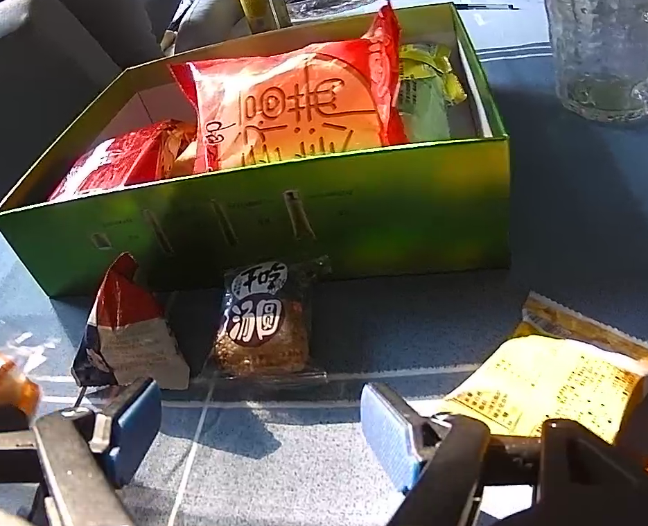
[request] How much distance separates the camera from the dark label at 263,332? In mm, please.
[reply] 190
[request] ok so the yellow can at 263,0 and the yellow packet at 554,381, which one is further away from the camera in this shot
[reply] yellow can
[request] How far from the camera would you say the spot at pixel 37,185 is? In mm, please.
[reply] 269
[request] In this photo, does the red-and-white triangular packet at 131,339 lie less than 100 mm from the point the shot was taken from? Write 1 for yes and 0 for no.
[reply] 0
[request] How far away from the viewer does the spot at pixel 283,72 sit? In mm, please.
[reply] 206
